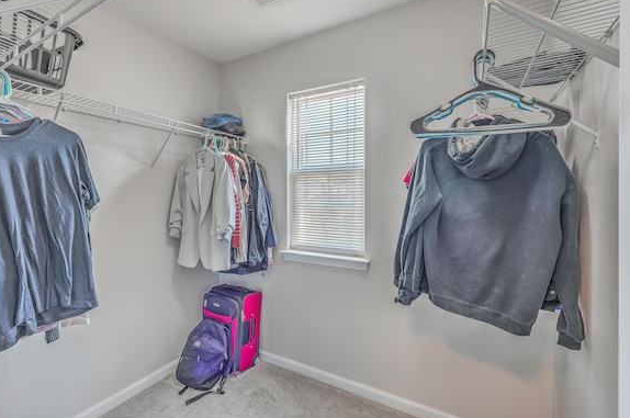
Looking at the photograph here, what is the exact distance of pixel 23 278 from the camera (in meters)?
1.06

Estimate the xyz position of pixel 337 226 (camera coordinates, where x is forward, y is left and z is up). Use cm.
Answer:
(216, -16, -13)

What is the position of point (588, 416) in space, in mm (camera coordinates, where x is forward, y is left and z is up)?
(1079, -947, -718)

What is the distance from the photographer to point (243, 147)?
245 centimetres

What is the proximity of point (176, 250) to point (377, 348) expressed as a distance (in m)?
1.65

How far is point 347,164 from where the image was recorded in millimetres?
2094

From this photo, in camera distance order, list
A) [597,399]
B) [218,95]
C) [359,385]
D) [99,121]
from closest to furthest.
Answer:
1. [597,399]
2. [99,121]
3. [359,385]
4. [218,95]

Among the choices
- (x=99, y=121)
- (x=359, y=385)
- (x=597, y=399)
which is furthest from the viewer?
(x=359, y=385)

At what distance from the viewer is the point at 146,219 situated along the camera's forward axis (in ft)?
6.68

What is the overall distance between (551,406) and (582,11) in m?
1.80

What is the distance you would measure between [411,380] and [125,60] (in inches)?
111

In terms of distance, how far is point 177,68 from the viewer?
221 centimetres

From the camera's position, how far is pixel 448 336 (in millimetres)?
1789

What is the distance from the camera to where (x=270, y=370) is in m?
2.32

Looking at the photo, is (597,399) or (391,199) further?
(391,199)

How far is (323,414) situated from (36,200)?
1.93m

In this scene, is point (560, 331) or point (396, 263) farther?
point (396, 263)

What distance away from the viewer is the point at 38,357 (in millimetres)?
1536

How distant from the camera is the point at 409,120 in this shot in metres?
1.84

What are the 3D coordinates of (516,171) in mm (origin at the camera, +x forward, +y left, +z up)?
(1160, -776, 147)

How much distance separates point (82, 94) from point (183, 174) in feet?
2.52

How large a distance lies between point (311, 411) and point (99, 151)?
2.12 meters

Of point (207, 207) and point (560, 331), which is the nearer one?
point (560, 331)
